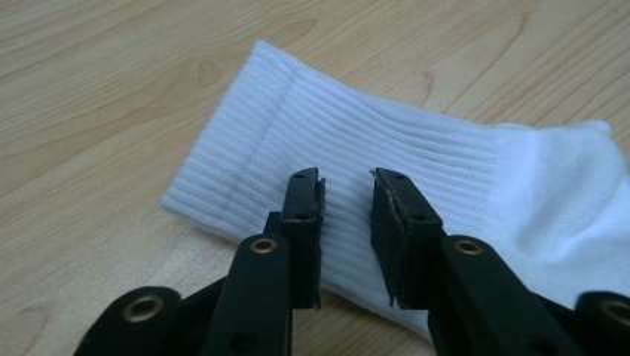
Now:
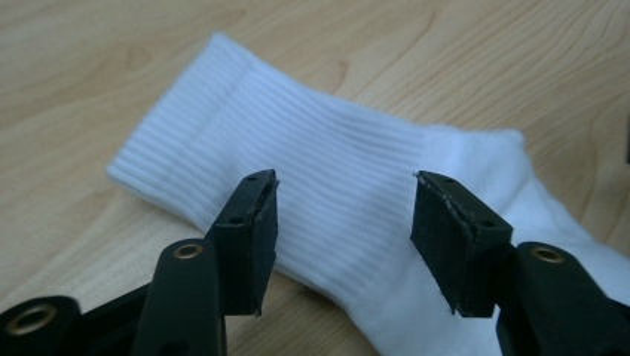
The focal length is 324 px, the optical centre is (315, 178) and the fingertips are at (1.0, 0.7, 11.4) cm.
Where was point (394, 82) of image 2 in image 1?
[487, 94]
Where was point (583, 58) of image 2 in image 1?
out of view
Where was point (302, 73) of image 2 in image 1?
[384, 87]
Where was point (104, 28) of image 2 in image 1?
[175, 44]
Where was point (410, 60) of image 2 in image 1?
[504, 68]
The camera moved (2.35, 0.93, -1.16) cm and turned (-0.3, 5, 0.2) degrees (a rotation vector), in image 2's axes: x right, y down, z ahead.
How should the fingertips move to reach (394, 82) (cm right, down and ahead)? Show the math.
Match in image 1: (487, 94)
Lens distortion: small
Without the rotation = (487, 94) rotated by (0.3, -5, -0.2) degrees = (452, 95)
Shift in x = 452 - 394 = 58 px
Pixels from centre = 452 - 315 = 137 px
Depth = (focal length * move right - pixels from centre * move ahead) / shift = (324 * 2.35 - 137 * (-1.16)) / 58 = (761.4 - (-158.92)) / 58 = 920.32 / 58 = 15.9 cm
Right of the camera = (x - centre x) * depth / focal length = (394 - 315) * 15.9 / 324 = 3.9 cm
Down from the camera = (y - centre y) * depth / focal length = (82 - 178) * 15.9 / 324 = -4.7 cm
From the fingertips = (right, down, depth) - fingertips = (3.9, -4.7, 15.9) - (1.0, 0.7, 11.4) = (2.9, -5.4, 4.5) cm
Would closing now pinch that exact spot? no
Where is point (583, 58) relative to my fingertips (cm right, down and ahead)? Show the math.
Match in image 1: out of view, so can't triangulate
Depth ≈ 16.8 cm
Right of the camera ≈ 14.1 cm
Down from the camera ≈ -6.3 cm
From the fingertips = (right, down, depth) - fingertips = (14.1, -6.3, 16.8) - (1.0, 0.7, 11.4) = (13.1, -7.0, 5.4) cm
Would closing now pinch that exact spot? no
